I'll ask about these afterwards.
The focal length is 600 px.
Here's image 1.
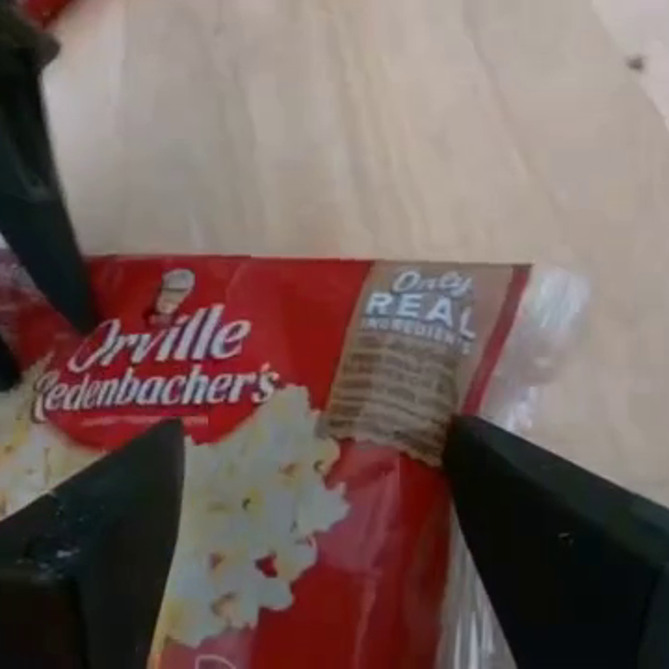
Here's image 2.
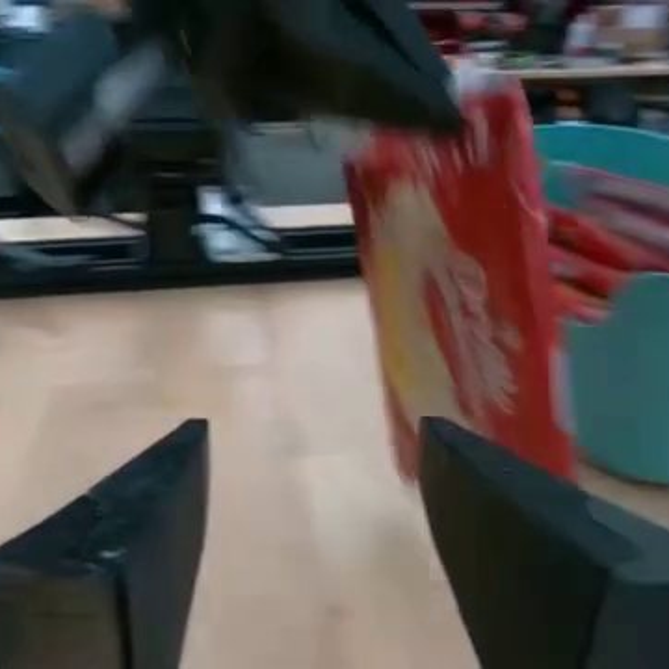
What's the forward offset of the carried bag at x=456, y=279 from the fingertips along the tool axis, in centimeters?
9.4 centimetres
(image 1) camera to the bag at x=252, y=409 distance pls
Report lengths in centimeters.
12.5 centimetres
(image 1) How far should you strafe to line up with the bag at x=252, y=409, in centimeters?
left: 1.1 centimetres
